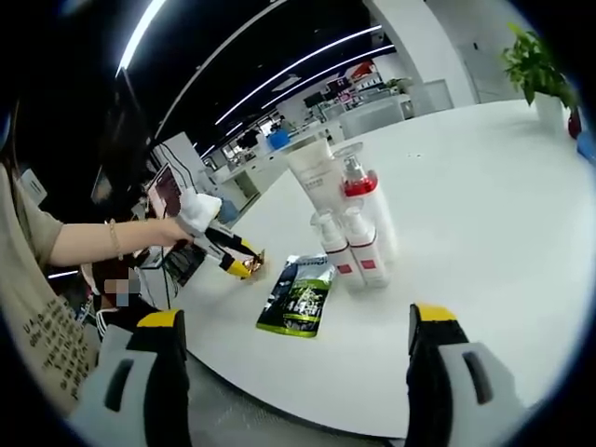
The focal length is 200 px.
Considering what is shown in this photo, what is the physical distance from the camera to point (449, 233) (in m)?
0.221

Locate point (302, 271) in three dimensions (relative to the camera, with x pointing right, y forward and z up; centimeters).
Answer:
(1.0, 33.3, -8.4)

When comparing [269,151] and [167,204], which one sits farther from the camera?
[269,151]

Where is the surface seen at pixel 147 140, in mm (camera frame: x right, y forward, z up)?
(-440, 417, 245)

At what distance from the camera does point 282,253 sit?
1.378ft

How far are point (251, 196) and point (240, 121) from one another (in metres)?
2.649

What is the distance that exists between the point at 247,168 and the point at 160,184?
248.8 centimetres

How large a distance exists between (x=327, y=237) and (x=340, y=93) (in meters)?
4.963

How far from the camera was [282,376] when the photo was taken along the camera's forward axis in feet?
0.606

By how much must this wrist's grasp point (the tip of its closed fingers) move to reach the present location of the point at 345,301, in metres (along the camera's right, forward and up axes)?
(0.054, 0.114, -0.050)

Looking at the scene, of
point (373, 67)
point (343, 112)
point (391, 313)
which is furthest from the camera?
point (373, 67)

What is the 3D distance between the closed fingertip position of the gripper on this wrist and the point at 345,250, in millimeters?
92

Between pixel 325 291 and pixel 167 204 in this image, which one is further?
pixel 167 204

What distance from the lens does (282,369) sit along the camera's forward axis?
0.638 feet

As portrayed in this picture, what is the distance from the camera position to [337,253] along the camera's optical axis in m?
0.209

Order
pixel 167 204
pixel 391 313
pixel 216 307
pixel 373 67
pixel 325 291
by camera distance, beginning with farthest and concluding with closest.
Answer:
pixel 373 67 > pixel 167 204 > pixel 216 307 > pixel 325 291 > pixel 391 313

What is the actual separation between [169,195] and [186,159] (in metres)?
3.871

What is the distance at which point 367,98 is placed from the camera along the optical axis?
11.500 feet

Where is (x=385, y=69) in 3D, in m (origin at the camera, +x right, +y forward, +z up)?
(2.387, 3.647, 4.133)

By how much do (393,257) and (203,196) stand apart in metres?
0.332

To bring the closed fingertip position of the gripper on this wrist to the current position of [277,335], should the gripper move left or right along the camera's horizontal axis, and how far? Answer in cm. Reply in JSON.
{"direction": "left", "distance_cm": 3.9}

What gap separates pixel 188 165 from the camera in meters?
3.735

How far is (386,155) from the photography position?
562 mm

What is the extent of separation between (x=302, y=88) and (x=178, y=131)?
3.501m

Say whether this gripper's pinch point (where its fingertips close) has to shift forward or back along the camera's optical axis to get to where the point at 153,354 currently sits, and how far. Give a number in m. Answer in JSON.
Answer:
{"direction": "back", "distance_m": 0.075}

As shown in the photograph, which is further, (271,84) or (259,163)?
(271,84)

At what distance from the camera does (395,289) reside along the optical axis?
0.213 metres
